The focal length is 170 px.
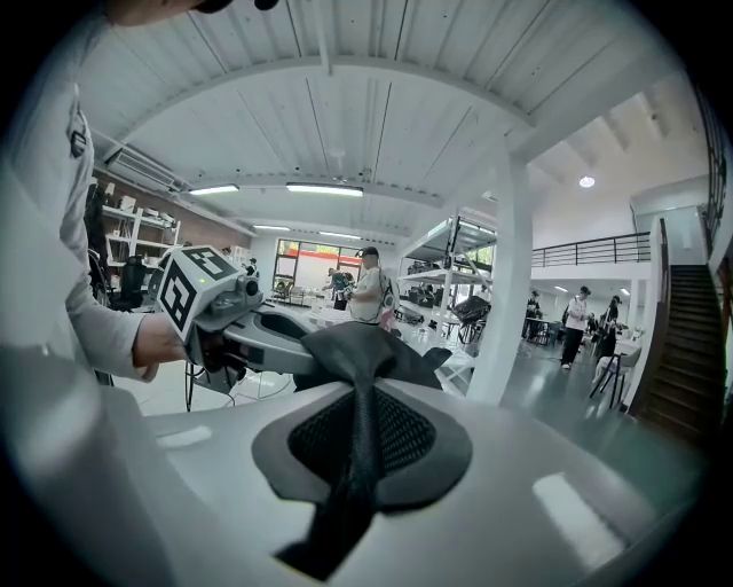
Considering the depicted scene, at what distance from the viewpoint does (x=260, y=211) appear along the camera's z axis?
11.925ft

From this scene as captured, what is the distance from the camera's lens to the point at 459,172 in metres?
1.69

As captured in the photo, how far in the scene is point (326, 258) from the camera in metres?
4.70

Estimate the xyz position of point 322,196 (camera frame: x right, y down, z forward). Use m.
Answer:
(-0.839, -1.749, 2.850)

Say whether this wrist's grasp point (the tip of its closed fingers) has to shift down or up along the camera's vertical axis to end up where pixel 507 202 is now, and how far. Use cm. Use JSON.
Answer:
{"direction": "up", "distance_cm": 77.5}

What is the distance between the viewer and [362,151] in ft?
5.45

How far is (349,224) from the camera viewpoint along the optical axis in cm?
393.7

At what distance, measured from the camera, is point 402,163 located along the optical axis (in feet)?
5.81

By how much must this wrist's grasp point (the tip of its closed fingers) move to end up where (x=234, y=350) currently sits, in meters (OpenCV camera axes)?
(-0.119, 0.001, 0.026)

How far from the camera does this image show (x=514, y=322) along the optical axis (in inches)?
41.97

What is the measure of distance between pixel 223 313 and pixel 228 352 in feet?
0.12

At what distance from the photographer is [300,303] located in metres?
5.16

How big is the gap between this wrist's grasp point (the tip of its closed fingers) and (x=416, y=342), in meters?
1.88

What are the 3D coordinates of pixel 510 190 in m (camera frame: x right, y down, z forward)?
(1.132, -0.810, 1.020)

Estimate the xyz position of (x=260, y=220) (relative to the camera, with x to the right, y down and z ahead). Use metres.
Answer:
(-2.867, -1.906, 3.945)

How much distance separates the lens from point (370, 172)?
2052 millimetres

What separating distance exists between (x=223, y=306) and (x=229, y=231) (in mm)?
5901

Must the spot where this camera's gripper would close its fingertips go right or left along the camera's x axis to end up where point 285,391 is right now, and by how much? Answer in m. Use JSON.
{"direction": "left", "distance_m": 0.775}

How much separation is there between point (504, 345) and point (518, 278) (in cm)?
52.1

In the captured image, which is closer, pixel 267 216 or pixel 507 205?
pixel 507 205

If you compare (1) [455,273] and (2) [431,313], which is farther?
(2) [431,313]

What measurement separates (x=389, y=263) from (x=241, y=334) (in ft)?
15.93

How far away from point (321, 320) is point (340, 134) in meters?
1.94

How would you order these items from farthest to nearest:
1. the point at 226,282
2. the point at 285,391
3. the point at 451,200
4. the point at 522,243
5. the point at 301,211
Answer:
the point at 301,211 > the point at 451,200 > the point at 285,391 > the point at 522,243 > the point at 226,282

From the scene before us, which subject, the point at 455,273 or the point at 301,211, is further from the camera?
the point at 301,211

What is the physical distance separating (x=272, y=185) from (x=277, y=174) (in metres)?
0.19

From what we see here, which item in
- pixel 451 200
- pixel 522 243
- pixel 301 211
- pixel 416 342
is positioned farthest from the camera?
pixel 301 211
